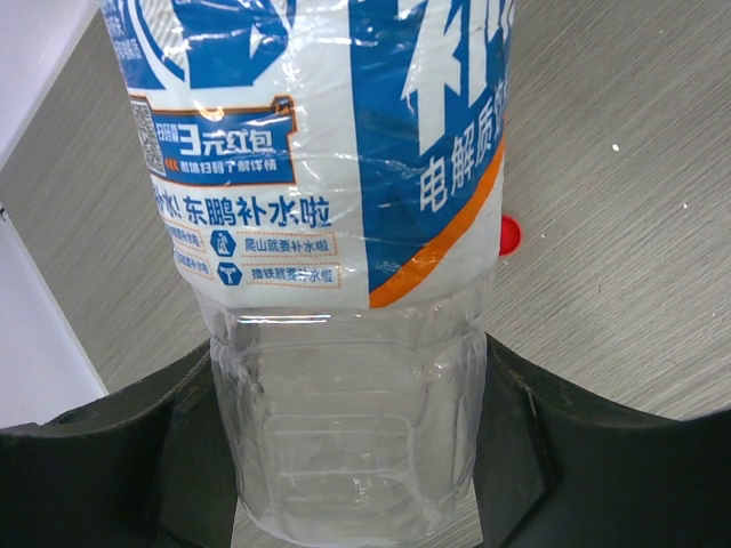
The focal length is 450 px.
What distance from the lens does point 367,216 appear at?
74 millimetres

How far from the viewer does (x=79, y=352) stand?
578 mm

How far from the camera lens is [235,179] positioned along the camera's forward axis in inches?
2.84

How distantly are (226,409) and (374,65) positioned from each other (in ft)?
0.267

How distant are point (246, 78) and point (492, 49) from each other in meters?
0.038

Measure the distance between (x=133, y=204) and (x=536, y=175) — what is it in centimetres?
43.7

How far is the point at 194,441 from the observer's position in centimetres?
9.0

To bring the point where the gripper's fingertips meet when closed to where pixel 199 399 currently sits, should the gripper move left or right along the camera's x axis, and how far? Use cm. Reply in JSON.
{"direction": "left", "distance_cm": 3.1}

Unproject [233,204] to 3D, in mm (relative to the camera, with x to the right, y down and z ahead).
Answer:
(-22, -12, 74)

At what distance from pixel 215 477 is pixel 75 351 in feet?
1.945

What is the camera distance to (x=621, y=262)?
32.7 cm

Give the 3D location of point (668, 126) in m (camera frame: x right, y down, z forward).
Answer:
(0.212, -0.105, 0.310)

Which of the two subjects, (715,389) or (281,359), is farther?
(715,389)

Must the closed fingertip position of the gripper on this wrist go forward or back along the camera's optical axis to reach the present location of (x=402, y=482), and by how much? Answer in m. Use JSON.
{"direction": "back", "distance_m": 0.044}

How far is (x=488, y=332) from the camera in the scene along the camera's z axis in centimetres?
36.7

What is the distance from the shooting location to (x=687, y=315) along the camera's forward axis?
31.3 centimetres

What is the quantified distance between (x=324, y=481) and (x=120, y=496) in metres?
0.052

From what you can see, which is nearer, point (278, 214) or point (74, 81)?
point (278, 214)

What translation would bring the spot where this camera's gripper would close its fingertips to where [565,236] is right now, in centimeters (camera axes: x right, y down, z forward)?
(15.5, -4.8, 19.1)

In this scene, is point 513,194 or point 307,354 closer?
point 307,354

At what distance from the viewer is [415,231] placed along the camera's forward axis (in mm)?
76

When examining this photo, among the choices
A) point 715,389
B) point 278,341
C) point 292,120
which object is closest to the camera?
point 292,120

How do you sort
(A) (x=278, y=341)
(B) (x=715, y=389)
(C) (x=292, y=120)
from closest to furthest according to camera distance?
(C) (x=292, y=120)
(A) (x=278, y=341)
(B) (x=715, y=389)

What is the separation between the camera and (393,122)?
0.068 meters

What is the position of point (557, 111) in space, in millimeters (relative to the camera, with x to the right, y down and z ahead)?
(145, -125, 338)

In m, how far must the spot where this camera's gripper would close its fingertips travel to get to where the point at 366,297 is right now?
0.071

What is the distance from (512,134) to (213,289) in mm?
325
